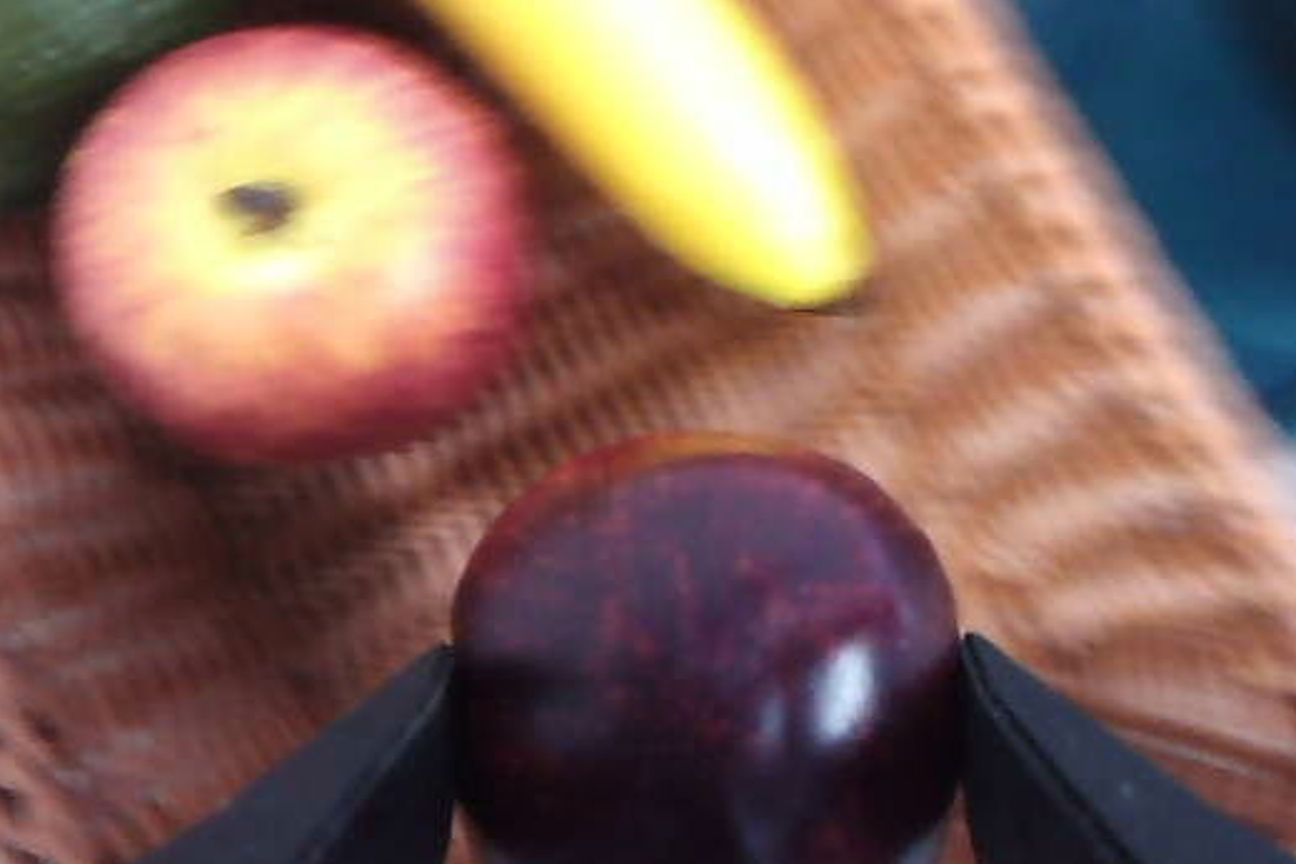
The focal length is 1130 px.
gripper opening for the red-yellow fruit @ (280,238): 6.9 centimetres.
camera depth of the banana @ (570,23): 19.1 centimetres.
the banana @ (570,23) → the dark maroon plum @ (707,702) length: 13.0 centimetres.
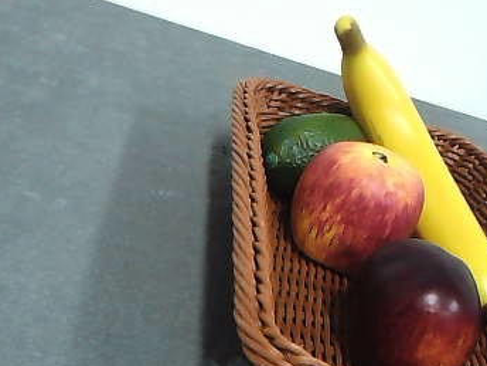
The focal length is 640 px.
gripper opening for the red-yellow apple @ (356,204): 6.9 centimetres.
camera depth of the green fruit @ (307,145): 39.4 centimetres.
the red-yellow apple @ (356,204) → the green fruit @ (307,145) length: 7.4 centimetres.
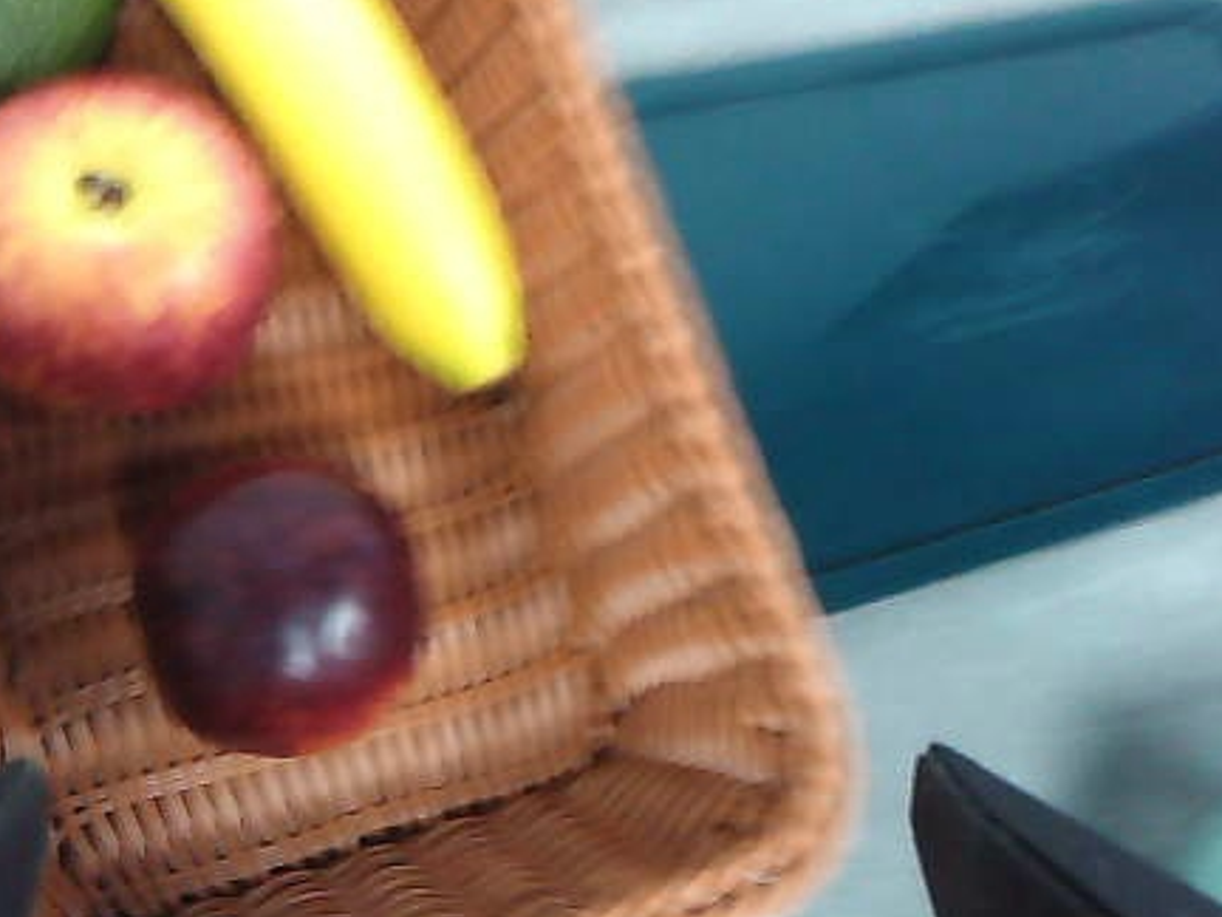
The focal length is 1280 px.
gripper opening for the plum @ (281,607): 5.9 centimetres.
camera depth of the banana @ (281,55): 28.3 centimetres.
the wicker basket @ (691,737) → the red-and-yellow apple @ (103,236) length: 16.4 centimetres.
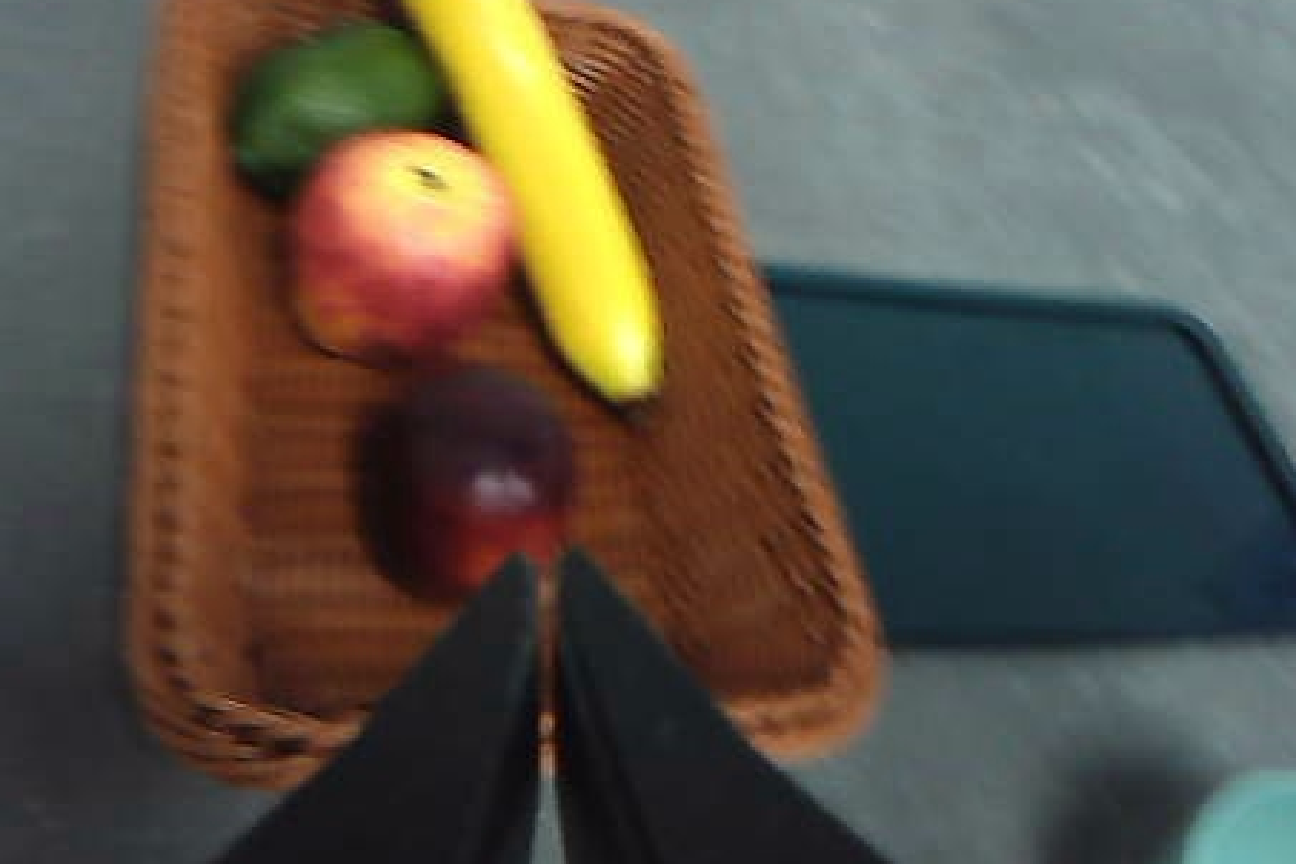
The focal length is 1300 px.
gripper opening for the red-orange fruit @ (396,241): 6.8 centimetres.
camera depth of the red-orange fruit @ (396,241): 37.7 centimetres.
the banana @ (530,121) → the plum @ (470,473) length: 14.3 centimetres.
